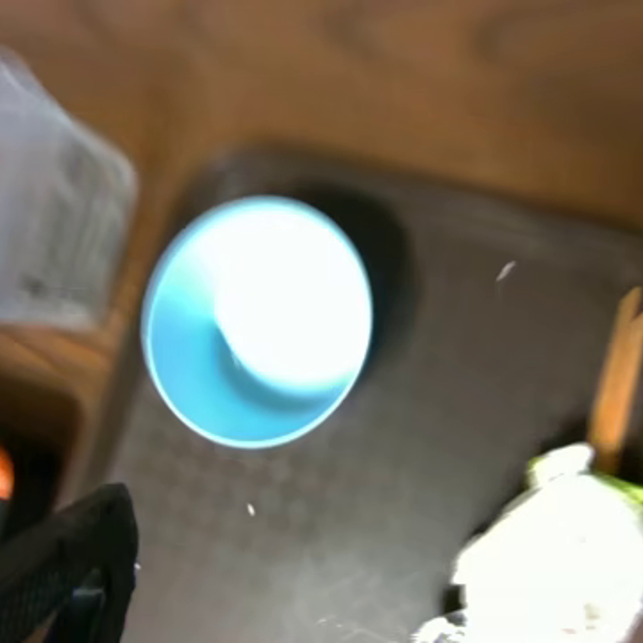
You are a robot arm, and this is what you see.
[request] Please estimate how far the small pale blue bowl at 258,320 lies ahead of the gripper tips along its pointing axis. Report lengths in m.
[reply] 0.229 metres.
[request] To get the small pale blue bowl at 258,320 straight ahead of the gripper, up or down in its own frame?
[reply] Down.
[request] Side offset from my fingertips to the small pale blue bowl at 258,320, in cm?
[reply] 8.8 centimetres left.
